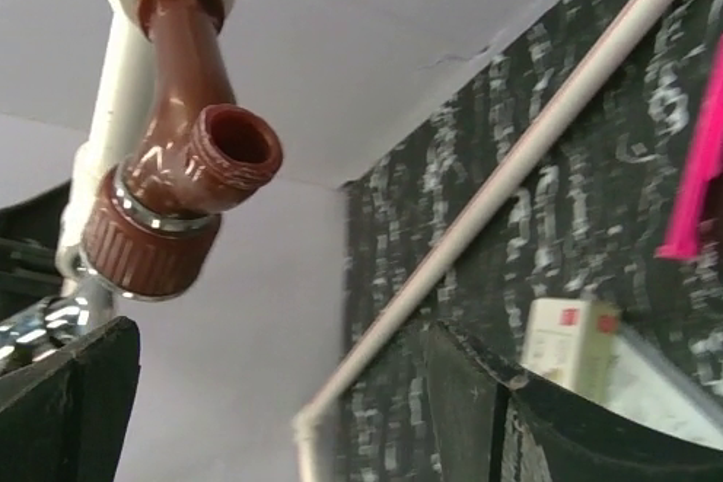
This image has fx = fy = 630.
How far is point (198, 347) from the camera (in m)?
0.928
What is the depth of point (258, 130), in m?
0.139
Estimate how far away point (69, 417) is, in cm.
10.5
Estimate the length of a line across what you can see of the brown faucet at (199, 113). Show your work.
Real size: about 9.1 cm
Edge pixels: (161, 298), (222, 4)
Size in the image = sqrt((222 - 161)^2 + (298 - 4)^2) = 300 px
